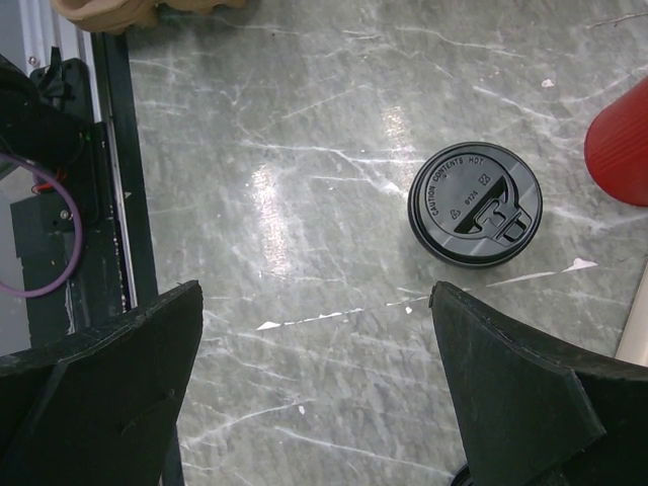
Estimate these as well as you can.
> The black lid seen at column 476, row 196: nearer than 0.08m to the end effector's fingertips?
no
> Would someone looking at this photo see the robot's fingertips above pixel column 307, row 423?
yes
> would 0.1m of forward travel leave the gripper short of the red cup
yes
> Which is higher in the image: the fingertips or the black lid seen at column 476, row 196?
the black lid seen at column 476, row 196
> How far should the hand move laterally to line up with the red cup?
0.237m to the right
